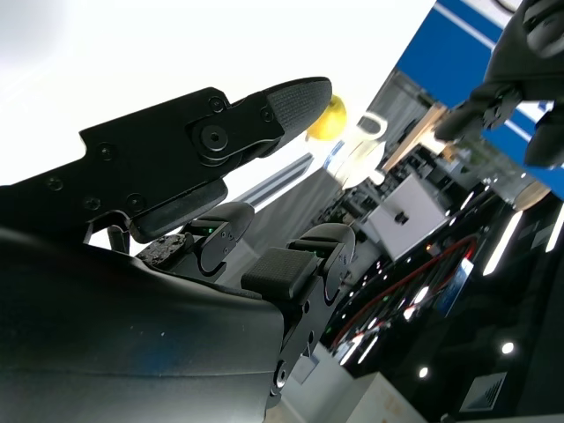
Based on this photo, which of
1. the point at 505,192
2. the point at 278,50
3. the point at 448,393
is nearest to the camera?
the point at 278,50

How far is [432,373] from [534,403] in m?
1.033

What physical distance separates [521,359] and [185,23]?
338.5 cm

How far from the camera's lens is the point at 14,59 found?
0.155 meters

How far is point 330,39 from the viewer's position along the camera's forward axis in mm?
354

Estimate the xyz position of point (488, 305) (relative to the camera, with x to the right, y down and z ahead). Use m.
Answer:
(2.046, 0.917, 3.450)

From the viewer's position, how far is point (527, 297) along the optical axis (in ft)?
10.277

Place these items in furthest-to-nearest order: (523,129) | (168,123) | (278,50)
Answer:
(523,129) > (278,50) > (168,123)

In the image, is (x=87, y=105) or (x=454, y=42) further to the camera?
(x=454, y=42)

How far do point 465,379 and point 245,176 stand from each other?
3292 mm

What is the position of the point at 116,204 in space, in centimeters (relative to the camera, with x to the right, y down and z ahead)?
(-3.6, -0.2, 7.3)

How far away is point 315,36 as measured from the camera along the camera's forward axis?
329 millimetres

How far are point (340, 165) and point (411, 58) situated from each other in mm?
899

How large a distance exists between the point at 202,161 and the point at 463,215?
542.6 cm

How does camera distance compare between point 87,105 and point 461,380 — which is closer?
point 87,105

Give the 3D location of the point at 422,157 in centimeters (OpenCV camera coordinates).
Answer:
(178.7, -73.2, 448.5)

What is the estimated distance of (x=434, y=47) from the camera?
108.5cm

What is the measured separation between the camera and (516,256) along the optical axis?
3.683m

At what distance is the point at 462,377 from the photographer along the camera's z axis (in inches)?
118.31

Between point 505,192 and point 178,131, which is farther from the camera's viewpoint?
point 505,192

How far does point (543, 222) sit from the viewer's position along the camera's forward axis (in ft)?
12.409

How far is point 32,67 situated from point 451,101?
3.969 ft

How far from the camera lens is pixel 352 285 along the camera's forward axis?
520.0 centimetres
